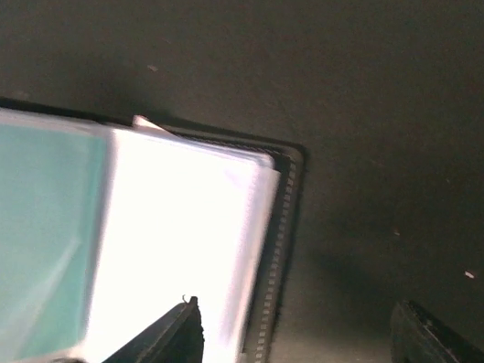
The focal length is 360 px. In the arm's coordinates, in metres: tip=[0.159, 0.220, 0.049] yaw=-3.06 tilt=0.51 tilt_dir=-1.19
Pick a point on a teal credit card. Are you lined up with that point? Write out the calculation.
Teal credit card: pixel (50, 163)
Spot straight below the gripper: (314, 285)
Gap right in the image ≈ -0.093 m
Gap up in the image ≈ 0.047 m
Image right, in the arm's axes = (cos(yaw), sin(yaw)) = (cos(-3.06), sin(-3.06)) = (-0.997, -0.082)
Image up, in the arm's axes = (-sin(yaw), cos(yaw)) = (0.082, -0.997)
Move = gap right × image right + gap up × image up = -0.093 × (-0.997, -0.082) + 0.047 × (0.082, -0.997) = (0.097, -0.039) m
Goal = tip + move = (0.159, 0.220) + (0.097, -0.039) = (0.256, 0.181) m
Distance to move = √(0.097² + (-0.039)²) = 0.105 m
Lined up (within 0.02 m)? 0.105 ≥ 0.02, so no
